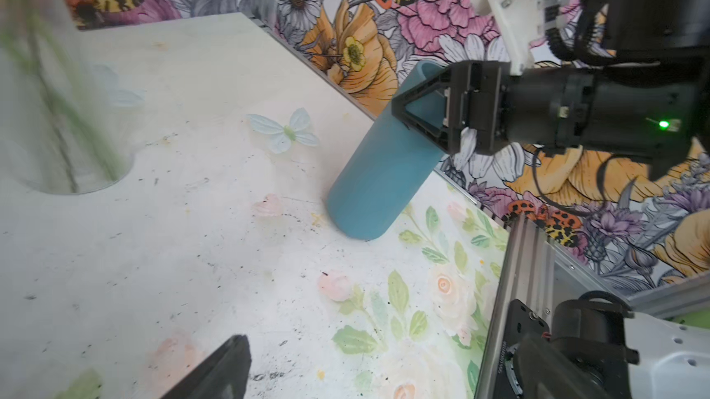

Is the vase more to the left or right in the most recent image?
left
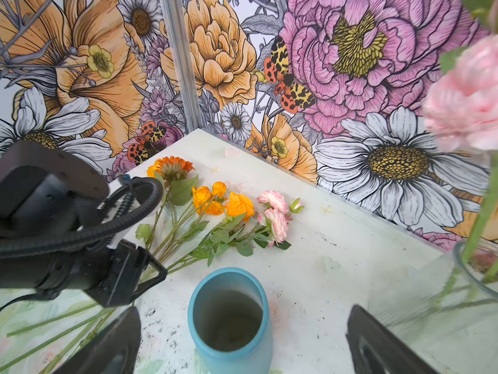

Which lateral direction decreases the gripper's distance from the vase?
right
